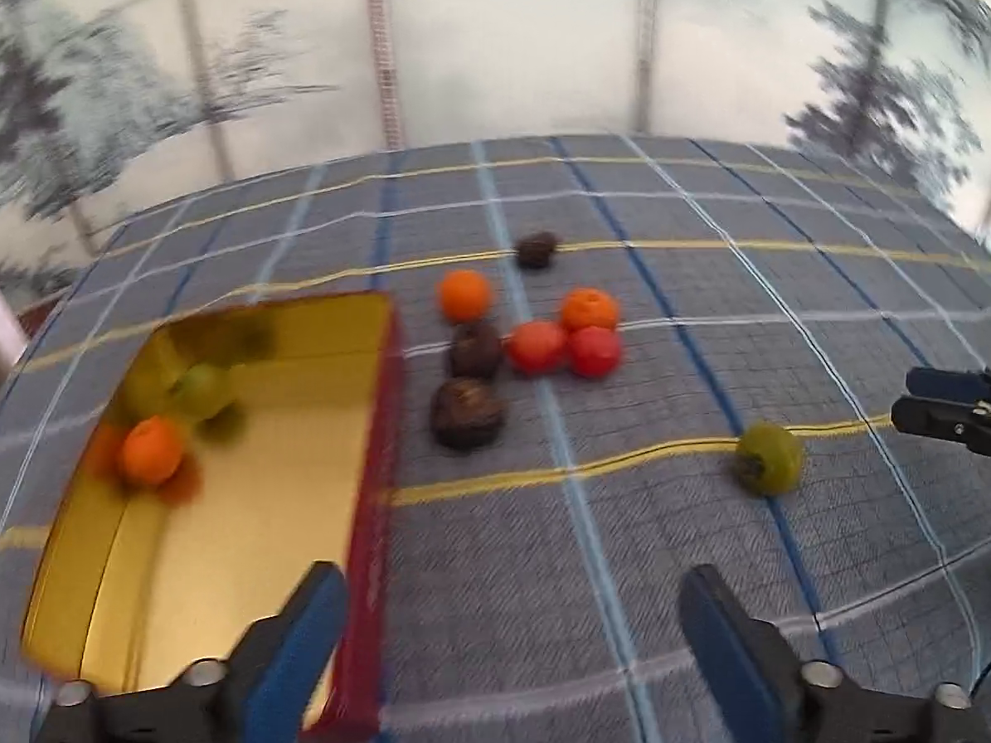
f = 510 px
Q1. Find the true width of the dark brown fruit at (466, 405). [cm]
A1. Around 3.9 centimetres.

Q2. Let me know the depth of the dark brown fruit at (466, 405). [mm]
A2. Around 260 millimetres.

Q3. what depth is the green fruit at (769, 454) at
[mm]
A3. Around 228 millimetres.

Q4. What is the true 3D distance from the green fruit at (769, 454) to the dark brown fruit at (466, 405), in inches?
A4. Around 6.1 inches.

